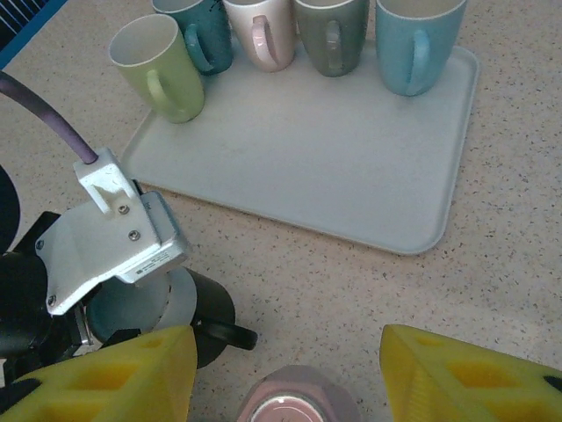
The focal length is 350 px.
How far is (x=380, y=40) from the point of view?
1.138ft

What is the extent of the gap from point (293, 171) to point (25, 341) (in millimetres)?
273

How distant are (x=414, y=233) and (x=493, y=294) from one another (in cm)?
8.0

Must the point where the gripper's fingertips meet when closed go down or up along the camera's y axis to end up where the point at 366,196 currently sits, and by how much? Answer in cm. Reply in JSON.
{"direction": "up", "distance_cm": 5.3}

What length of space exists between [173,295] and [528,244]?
0.974 ft

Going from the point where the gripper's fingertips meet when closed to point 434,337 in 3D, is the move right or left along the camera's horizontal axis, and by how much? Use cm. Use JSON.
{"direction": "right", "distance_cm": 3.4}

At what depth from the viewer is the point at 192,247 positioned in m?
0.36

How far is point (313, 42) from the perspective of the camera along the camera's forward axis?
0.38 m

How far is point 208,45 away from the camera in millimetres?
422

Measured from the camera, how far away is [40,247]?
0.20m

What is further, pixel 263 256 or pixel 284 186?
pixel 284 186

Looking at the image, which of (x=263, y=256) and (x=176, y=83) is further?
(x=176, y=83)

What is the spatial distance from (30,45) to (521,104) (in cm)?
77.8

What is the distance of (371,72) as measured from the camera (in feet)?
1.38

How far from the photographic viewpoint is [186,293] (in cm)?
23.2

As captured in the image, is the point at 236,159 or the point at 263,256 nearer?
the point at 263,256

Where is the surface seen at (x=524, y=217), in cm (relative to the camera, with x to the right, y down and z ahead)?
(22.0, 0.3, 30.9)

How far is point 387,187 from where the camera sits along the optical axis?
1.138 ft

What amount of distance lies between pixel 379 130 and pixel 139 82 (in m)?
0.27

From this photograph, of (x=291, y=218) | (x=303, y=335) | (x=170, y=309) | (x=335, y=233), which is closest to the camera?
(x=170, y=309)

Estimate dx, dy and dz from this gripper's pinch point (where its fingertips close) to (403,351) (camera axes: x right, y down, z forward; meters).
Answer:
(0.026, -0.004, -0.016)

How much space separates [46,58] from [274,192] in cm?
51.6

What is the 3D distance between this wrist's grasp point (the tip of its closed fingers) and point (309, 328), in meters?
0.22

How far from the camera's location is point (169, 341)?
0.257 feet

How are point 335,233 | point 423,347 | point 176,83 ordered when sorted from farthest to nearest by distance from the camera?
point 176,83, point 335,233, point 423,347

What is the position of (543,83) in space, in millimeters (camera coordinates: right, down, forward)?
(282, -141, 367)

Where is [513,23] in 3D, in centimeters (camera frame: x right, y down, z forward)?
(28.1, -23.2, 41.3)
